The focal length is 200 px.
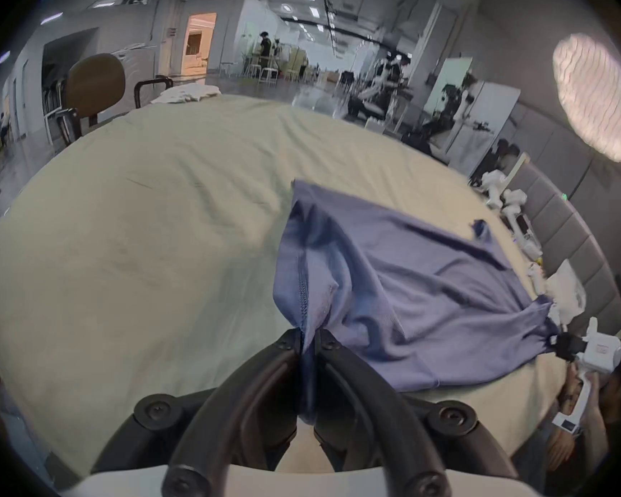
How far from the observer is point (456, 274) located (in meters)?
0.282

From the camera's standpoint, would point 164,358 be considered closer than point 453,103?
Yes

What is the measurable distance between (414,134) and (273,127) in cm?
252.9

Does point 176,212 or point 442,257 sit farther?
point 442,257

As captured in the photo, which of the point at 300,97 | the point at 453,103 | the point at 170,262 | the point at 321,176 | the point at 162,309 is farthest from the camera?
the point at 300,97

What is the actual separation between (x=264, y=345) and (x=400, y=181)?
485 millimetres

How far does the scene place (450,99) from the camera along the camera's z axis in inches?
66.78

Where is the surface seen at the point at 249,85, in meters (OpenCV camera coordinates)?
(-1.430, -3.819, 3.641)

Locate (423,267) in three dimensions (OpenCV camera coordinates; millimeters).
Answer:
(162, 28, 263)

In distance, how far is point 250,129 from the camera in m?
0.443

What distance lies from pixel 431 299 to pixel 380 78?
403.5 centimetres

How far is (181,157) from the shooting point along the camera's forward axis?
0.981 feet

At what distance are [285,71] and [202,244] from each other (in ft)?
23.553

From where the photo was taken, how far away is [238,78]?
4189 mm

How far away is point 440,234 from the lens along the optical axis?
32.7cm

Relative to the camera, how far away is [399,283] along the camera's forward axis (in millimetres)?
234

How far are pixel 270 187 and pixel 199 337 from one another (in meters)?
0.230

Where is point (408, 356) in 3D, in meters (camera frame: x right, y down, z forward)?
(0.099, 0.110, 0.173)

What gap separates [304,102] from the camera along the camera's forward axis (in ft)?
10.743

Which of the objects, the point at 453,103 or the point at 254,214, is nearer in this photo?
the point at 254,214

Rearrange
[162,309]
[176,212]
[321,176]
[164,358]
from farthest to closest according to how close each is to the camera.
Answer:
[321,176] → [176,212] → [162,309] → [164,358]

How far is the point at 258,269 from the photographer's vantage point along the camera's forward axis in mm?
206

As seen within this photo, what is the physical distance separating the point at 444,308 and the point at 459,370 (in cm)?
8.6
